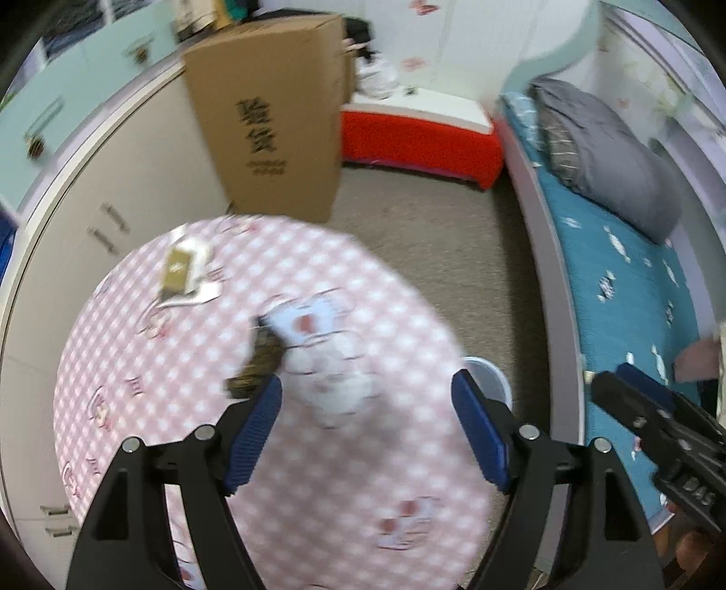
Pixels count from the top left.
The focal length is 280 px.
Prompt: How far does the point at x=411, y=329 lie from the point of view of this shot (centimeters)?
Response: 25.9 centimetres

Prompt: Tell me which of the point at x=457, y=147 and the point at x=422, y=360 sits nearer to the lens.
Response: The point at x=422, y=360

Prompt: Give me the range from the camera to the point at x=487, y=266. Give it in centimeters.
Response: 112.3 centimetres

